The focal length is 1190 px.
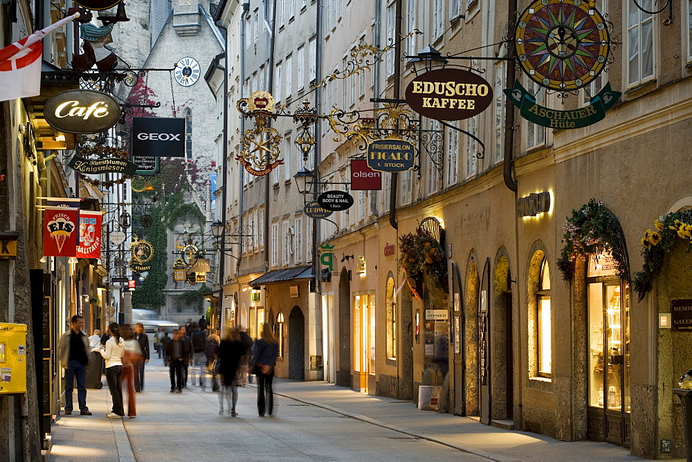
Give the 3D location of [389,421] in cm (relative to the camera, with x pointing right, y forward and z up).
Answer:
(78, 2112, -338)

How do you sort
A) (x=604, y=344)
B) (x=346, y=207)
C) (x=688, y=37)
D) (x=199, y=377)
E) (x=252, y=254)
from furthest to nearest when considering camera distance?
(x=252, y=254), (x=199, y=377), (x=346, y=207), (x=604, y=344), (x=688, y=37)

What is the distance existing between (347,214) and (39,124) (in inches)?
720

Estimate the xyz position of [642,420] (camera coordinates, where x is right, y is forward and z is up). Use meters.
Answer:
(3.57, 14.33, -2.28)

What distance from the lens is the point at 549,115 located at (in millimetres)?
13484

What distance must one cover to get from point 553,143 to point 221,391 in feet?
28.9

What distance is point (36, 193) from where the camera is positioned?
61.9 feet

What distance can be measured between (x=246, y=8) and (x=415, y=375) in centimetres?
3014

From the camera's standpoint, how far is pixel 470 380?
849 inches

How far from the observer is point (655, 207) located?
14.1 metres

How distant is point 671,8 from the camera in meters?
13.6

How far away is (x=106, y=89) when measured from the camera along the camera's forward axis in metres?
19.7

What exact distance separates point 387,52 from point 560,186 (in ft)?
40.9

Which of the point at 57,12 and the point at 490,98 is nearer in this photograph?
the point at 490,98

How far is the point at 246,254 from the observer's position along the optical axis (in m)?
51.9

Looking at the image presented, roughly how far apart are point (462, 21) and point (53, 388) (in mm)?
10049

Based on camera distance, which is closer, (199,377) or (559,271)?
(559,271)

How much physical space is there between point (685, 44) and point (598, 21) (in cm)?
100

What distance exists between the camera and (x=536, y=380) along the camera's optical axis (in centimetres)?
1819

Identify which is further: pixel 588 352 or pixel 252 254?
pixel 252 254

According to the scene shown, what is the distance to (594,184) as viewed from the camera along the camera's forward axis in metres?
15.9

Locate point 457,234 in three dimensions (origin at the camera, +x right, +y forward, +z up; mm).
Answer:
(2135, 22734, -73)

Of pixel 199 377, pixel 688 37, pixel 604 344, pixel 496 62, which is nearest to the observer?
pixel 688 37
